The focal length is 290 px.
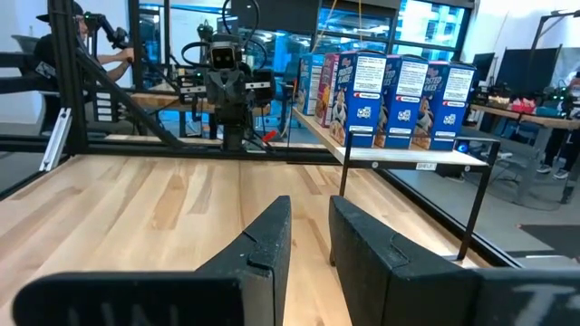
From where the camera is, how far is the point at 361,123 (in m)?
0.450

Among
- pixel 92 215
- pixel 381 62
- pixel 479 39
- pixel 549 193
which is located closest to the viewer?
pixel 92 215

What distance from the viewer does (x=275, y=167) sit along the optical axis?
2.016 ft

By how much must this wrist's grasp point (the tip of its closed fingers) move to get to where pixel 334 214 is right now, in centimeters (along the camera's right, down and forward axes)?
(0.4, -0.1, -1.5)

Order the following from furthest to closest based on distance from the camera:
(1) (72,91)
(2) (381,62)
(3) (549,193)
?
(3) (549,193) → (1) (72,91) → (2) (381,62)

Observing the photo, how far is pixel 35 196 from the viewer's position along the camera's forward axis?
1.351ft

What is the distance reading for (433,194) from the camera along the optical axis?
2.257m

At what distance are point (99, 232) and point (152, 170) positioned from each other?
190 millimetres

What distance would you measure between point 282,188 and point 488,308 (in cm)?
49.6

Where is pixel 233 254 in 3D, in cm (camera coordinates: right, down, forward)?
(-1.2, 2.1, 6.3)

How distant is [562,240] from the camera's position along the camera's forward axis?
205.3 cm

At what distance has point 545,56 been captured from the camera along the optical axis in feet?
9.609

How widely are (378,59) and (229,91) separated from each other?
0.266 meters

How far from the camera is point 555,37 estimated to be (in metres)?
3.266

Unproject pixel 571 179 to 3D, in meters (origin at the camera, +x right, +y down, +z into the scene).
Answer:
(3.028, 0.218, 3.099)

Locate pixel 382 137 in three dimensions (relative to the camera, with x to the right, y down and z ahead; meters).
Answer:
(0.152, -0.036, 0.470)

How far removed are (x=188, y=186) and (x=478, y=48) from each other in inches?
183.27

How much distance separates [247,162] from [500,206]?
2.663m

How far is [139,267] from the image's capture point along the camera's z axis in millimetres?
313

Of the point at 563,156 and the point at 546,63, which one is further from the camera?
the point at 563,156

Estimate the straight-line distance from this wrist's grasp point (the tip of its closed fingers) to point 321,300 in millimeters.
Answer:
234

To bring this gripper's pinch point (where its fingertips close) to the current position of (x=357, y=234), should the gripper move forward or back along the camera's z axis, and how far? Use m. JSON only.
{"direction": "back", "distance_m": 0.035}

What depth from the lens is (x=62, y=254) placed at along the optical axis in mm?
317

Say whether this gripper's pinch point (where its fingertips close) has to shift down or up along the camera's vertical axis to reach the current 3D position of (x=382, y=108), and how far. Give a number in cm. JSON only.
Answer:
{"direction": "up", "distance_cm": 10.1}

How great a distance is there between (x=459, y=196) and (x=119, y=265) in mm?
2474

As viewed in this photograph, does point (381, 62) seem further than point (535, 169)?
No
